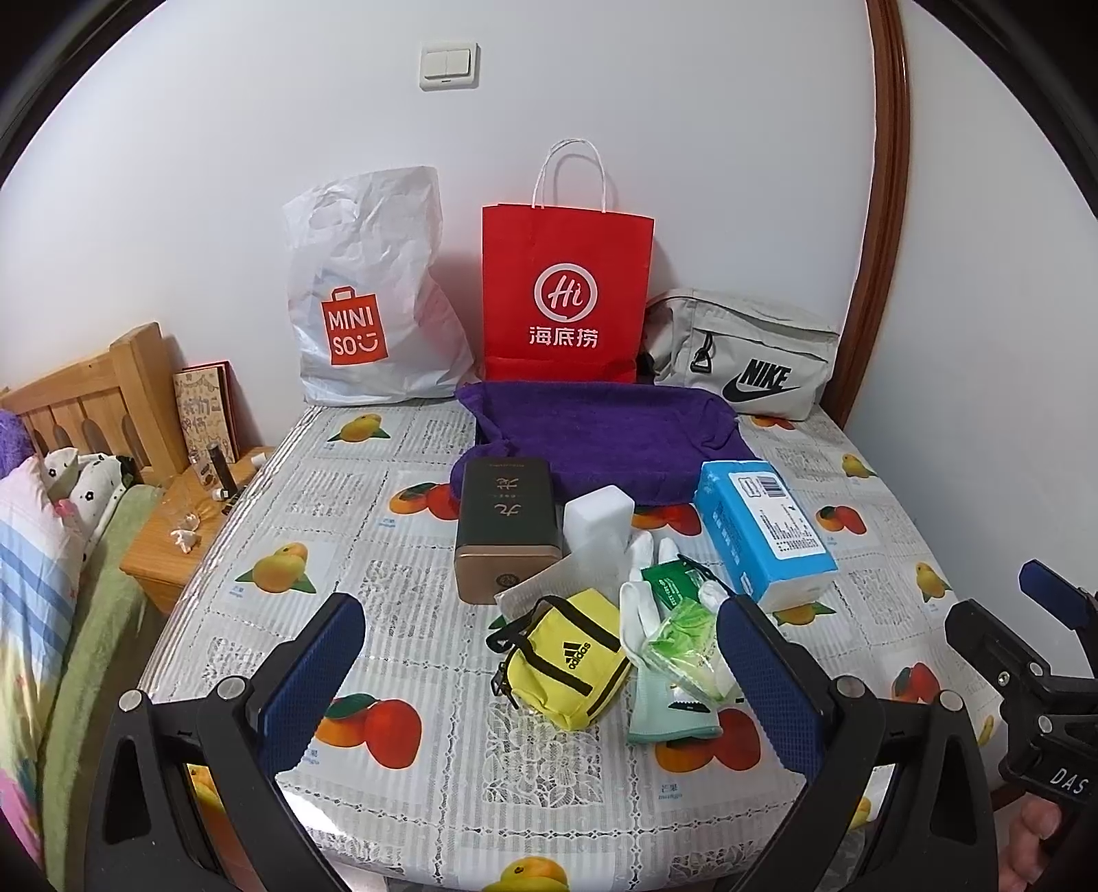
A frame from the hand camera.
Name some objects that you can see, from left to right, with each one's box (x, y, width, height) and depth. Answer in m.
white plastic bag: [283, 167, 190, 238]; 0.465 m
red paper bag: [320, 286, 68, 80]; 0.465 m
purple towel: [450, 382, 305, 124]; 0.531 m
red paper bag: [482, 139, 172, 243]; 0.531 m
yellow adidas bag: [487, 589, 143, 141]; 0.281 m
white plastic bag: [495, 537, 134, 85]; 0.323 m
white sponge: [563, 485, 72, 67]; 0.316 m
white glove: [619, 531, 42, 137]; 0.299 m
green plastic package: [640, 599, 94, 105]; 0.267 m
green plastic package: [642, 559, 63, 55]; 0.340 m
beige nike bag: [644, 290, 195, 131]; 0.567 m
blue white box: [694, 460, 143, 152]; 0.317 m

